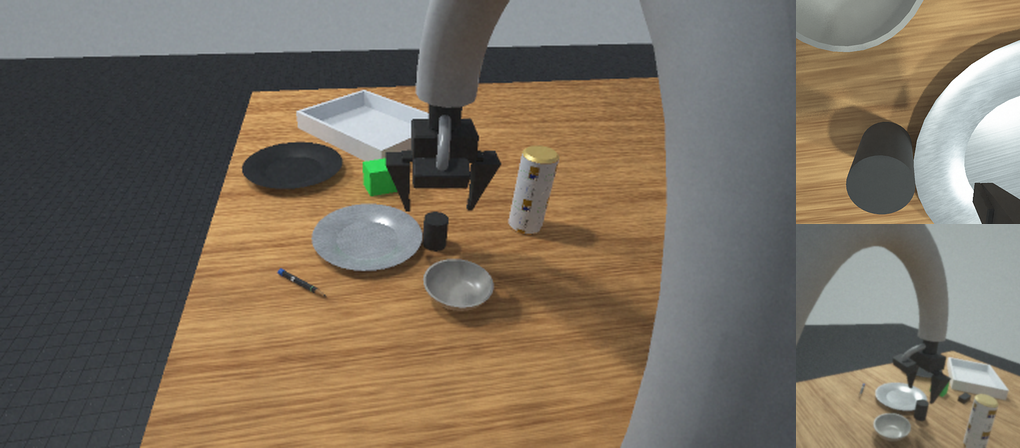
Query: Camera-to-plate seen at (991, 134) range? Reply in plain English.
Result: The plate seen at (991, 134) has a depth from the camera of 16.7 centimeters.
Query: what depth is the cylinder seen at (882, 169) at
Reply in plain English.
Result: The cylinder seen at (882, 169) appears at a camera distance of 12.4 centimeters.
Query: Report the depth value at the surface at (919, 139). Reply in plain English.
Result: In this image, the depth of the surface at (919, 139) is roughly 15.6 centimeters.
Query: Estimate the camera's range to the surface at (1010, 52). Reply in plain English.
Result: The range from the camera to the surface at (1010, 52) is 14.0 centimeters.
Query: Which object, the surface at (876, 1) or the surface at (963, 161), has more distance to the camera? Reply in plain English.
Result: From the camera's viewpoint, the farther of the surface at (876, 1) and the surface at (963, 161) is the surface at (963, 161).
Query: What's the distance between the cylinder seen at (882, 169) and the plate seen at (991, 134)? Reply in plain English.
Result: Between the cylinder seen at (882, 169) and the plate seen at (991, 134), the distance is 8.4 centimeters.
